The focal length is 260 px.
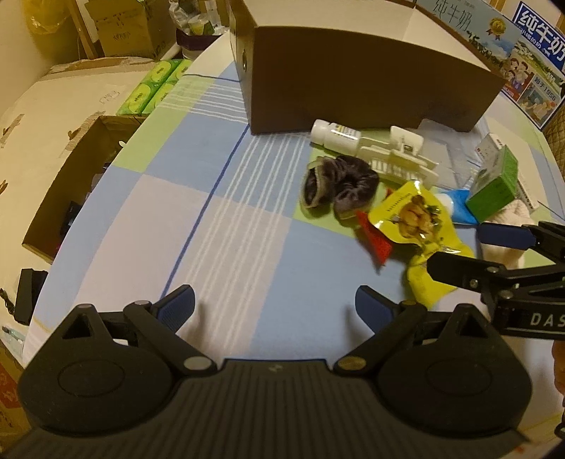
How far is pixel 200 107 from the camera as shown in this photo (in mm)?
277

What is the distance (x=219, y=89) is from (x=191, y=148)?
0.106 metres

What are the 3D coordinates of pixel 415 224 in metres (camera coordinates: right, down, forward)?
(0.113, 0.000, 0.191)

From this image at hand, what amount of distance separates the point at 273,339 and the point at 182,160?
18.0cm

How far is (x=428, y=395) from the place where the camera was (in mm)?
42

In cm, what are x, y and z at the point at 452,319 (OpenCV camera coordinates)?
(6.2, 3.3, 7.2)

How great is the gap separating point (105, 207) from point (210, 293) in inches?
5.14

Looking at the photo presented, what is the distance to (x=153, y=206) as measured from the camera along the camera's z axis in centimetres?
21.2

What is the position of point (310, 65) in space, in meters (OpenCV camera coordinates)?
(0.029, -0.134, 0.192)

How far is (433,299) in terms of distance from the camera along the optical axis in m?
0.184

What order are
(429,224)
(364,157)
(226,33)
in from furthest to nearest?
(226,33), (364,157), (429,224)

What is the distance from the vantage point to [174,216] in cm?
21.0

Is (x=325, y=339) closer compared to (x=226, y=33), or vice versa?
(x=325, y=339)

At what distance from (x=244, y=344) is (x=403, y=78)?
10.97 inches

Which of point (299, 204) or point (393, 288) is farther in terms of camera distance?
point (299, 204)

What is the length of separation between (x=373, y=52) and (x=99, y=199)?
0.284m

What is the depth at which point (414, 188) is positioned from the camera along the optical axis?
0.717 feet

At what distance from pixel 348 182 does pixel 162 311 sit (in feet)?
0.556

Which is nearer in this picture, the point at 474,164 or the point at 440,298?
the point at 440,298

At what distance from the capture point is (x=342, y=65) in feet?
0.640

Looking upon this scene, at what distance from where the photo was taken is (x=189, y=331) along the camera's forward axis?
16.9 cm

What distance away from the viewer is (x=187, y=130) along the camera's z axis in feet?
0.845

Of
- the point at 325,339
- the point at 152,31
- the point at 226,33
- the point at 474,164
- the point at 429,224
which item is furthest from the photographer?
the point at 152,31
